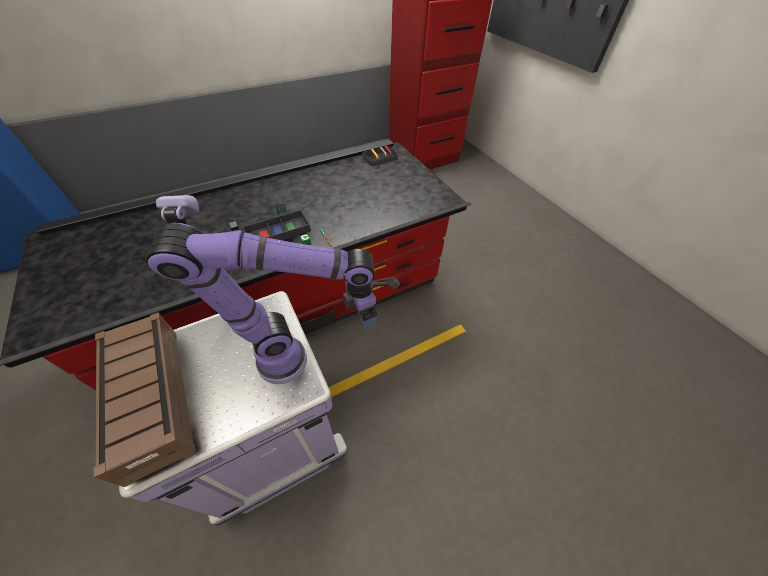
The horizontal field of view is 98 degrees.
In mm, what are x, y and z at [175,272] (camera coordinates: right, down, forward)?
(-463, -34, 741)

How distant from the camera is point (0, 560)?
1.640 metres

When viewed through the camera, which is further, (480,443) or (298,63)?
(298,63)

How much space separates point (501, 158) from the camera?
4044 mm

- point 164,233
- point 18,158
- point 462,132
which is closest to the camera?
point 164,233

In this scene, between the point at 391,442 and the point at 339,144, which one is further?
the point at 339,144

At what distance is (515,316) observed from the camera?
263.9 cm

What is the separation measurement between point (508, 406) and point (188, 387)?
72.67 inches

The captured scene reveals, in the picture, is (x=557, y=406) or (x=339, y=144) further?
(x=339, y=144)

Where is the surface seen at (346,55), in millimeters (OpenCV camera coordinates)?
(-403, -2496, 3585)

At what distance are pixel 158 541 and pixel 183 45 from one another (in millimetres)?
3663

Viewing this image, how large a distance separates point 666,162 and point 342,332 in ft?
9.246

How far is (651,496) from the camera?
186.7cm

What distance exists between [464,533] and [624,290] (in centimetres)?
232.5

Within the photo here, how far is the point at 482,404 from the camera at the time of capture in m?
2.183

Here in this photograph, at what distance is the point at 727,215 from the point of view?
2.373 m

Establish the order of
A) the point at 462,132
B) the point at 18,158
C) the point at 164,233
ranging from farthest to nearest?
the point at 462,132
the point at 18,158
the point at 164,233

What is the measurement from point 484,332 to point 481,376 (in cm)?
36.8

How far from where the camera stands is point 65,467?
1.904 m

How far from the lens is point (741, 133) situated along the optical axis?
85.33 inches

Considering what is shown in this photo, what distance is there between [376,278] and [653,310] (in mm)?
2280

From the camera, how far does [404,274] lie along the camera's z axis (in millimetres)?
2457

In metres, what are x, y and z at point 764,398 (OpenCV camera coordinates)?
(2.559, 0.743, 2.246)
